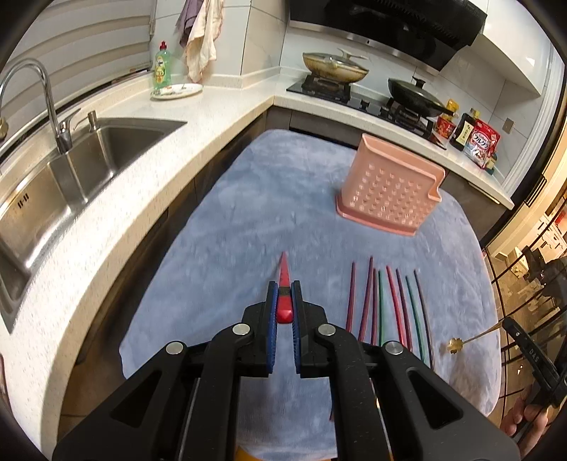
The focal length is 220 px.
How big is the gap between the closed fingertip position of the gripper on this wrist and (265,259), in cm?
18.1

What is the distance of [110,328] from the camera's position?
21.3cm

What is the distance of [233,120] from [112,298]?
46.6 centimetres

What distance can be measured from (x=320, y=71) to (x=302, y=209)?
0.766 meters

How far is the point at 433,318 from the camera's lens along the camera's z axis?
0.286m

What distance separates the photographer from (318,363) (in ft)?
0.207

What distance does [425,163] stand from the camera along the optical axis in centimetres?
33.8

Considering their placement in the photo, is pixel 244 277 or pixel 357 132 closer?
pixel 244 277

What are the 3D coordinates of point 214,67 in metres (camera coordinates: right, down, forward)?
(-0.270, -0.635, 0.644)

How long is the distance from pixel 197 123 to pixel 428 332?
63.9cm

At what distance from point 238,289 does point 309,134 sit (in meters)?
0.710

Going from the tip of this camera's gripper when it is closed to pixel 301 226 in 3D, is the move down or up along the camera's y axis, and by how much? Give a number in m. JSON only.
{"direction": "up", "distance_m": 0.041}

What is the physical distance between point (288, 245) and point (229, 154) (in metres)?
0.323

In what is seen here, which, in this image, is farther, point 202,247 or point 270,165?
point 270,165

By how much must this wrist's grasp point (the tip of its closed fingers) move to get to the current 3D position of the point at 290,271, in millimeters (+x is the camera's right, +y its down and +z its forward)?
(9, 24, 175)

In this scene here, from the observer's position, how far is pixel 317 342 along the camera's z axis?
0.073 m

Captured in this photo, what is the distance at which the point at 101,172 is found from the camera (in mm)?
496

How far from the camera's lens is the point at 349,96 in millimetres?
865

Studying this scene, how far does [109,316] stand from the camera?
21.2 cm

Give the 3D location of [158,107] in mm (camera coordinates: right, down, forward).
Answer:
(-387, -378, 514)

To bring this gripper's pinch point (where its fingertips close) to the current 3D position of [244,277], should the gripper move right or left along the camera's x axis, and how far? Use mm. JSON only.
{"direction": "left", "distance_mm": 54}

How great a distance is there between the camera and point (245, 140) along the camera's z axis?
591 mm

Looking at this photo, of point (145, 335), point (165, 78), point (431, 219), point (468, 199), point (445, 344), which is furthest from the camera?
point (468, 199)

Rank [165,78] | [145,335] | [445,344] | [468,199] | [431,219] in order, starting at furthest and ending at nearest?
[468,199] > [165,78] > [431,219] > [445,344] > [145,335]

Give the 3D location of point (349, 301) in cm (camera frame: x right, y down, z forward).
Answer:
(9.3, 10.1, 28.8)

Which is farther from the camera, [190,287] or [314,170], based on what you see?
[314,170]

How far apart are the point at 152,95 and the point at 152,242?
626 mm
